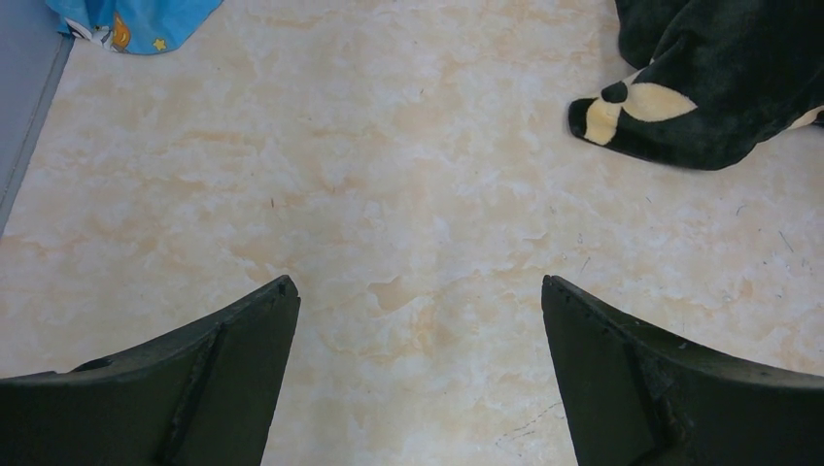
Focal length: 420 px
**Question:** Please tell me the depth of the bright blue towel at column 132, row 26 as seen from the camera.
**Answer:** It's roughly 387 millimeters from the lens.

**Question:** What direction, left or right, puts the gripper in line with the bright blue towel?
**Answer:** The bright blue towel? left.

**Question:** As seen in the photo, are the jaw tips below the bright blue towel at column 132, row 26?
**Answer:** Yes.

